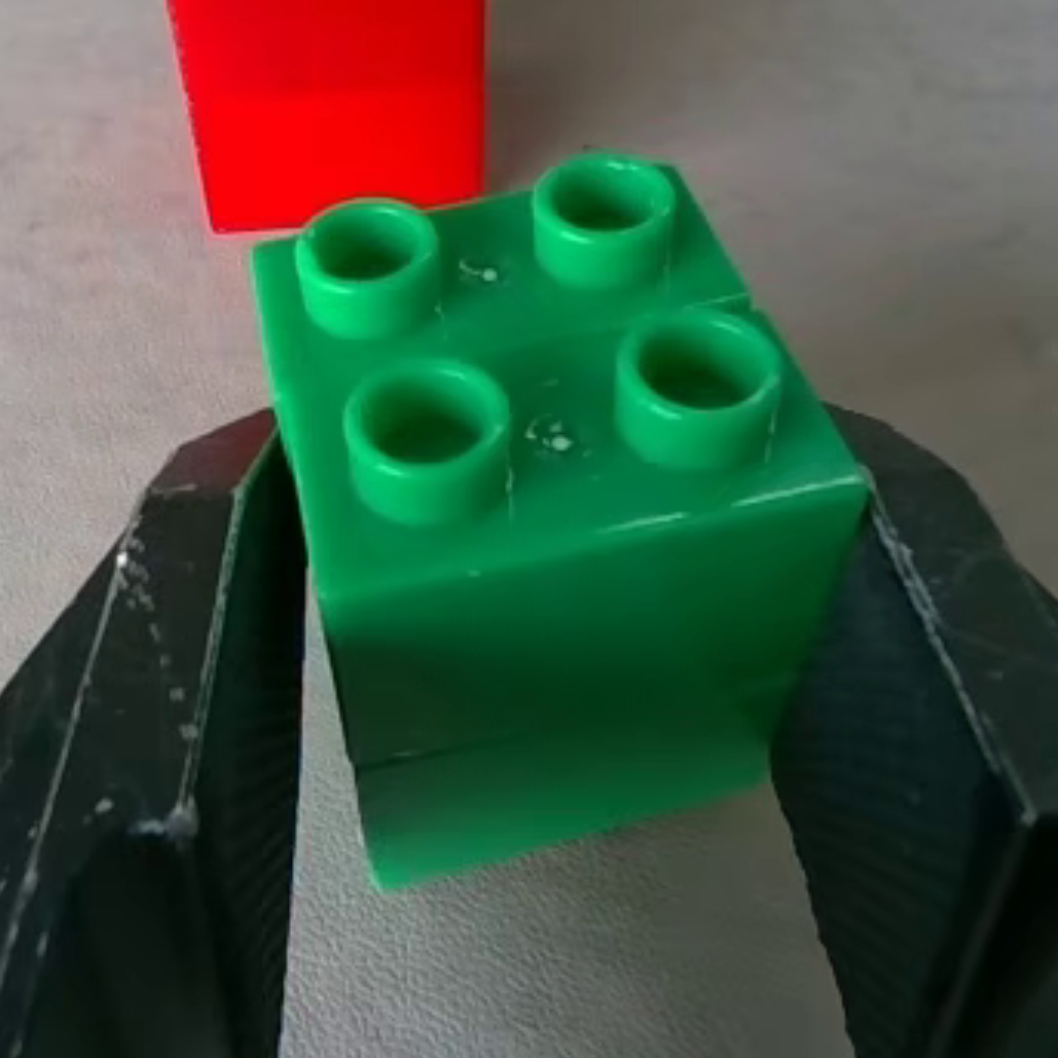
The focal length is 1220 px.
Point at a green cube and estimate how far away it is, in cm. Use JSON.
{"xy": [584, 495], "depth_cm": 7.3}
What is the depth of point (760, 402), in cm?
7.1
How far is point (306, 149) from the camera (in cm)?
13.7
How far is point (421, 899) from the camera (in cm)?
9.1
